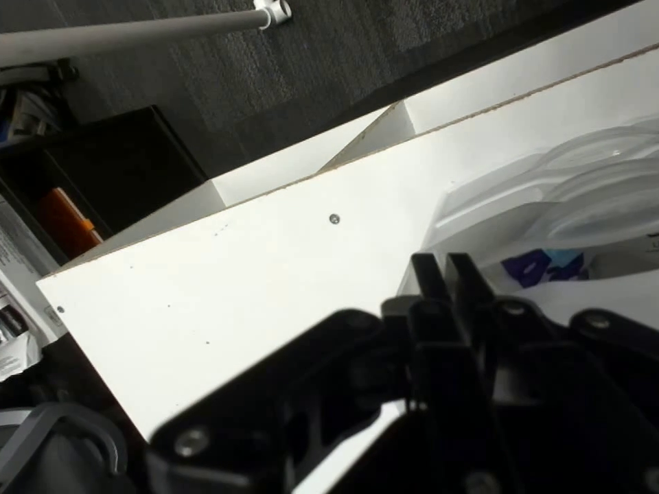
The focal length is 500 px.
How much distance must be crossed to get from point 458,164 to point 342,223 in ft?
0.293

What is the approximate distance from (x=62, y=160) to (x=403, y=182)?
0.875m

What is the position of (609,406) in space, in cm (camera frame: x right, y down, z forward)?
(4.7, 2.7, 8.3)

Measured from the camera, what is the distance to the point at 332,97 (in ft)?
3.688

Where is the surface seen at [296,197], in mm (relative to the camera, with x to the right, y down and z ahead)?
(-23, -35, 355)

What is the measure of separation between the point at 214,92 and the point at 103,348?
0.857m

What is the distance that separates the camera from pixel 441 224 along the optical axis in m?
0.262

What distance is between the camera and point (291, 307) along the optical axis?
0.397 metres

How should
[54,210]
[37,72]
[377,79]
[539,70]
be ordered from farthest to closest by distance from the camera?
[37,72] > [377,79] > [54,210] > [539,70]

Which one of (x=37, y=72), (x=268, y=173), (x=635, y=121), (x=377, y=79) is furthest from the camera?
(x=37, y=72)

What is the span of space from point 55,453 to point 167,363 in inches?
32.33

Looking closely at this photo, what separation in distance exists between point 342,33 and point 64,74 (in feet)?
2.413

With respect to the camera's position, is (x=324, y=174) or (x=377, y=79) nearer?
(x=324, y=174)

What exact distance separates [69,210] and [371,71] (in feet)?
2.198

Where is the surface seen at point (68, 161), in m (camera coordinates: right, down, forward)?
(-0.501, -0.165, 1.003)

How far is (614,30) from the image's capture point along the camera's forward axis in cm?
49.8

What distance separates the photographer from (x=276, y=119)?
46.78 inches

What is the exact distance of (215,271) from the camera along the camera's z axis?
0.406 metres

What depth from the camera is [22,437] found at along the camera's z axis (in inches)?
41.43

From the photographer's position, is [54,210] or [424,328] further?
[54,210]

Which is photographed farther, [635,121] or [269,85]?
[269,85]

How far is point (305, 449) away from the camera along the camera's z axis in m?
0.100

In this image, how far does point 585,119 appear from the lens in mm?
276
